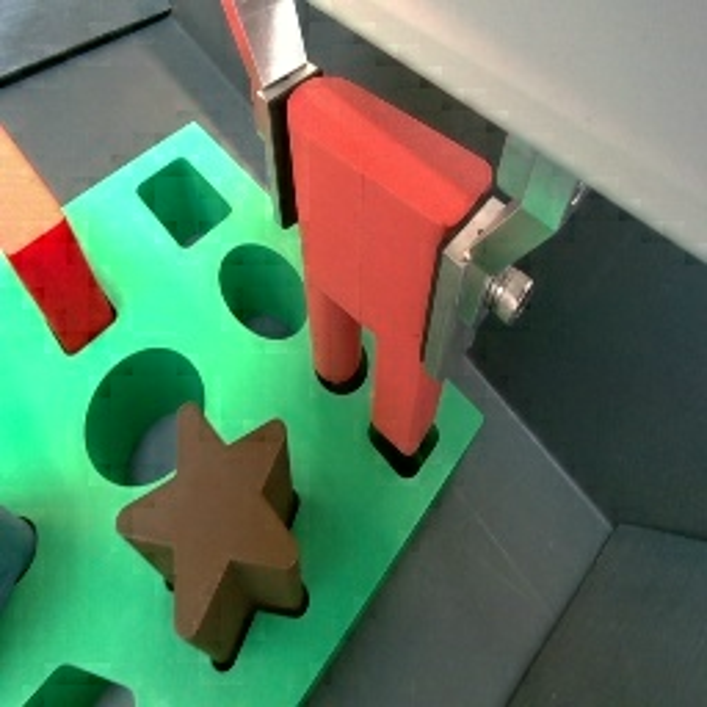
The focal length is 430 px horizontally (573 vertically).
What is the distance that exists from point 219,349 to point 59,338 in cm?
7.6

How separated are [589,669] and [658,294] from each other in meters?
0.13

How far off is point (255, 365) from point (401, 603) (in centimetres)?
11.5

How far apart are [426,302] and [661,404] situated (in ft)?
0.50

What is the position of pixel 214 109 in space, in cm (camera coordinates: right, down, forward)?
(-11.3, -15.7, 36.8)

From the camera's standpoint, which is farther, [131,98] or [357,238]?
[131,98]

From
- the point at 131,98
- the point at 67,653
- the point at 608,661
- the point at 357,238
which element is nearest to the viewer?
the point at 357,238

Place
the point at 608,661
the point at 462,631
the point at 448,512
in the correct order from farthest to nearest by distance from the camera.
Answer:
the point at 448,512 → the point at 462,631 → the point at 608,661

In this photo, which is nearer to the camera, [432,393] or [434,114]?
[432,393]

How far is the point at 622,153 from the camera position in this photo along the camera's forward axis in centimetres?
6.5

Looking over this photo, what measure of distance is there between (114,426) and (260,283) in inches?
3.87

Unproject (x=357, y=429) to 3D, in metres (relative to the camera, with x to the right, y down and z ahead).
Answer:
(0.006, 0.026, 0.197)

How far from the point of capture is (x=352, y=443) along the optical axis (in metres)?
0.19

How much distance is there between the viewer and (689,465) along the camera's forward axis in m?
0.20

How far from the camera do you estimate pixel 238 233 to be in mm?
243

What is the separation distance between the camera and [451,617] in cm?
21.4

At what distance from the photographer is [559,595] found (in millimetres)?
220

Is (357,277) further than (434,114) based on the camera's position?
No

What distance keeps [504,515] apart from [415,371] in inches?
5.02

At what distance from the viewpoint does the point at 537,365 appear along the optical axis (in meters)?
0.24

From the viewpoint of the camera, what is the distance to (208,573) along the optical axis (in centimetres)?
12.2

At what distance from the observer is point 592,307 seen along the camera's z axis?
0.21 metres

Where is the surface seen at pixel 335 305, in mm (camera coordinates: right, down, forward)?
(-4, -14, 166)
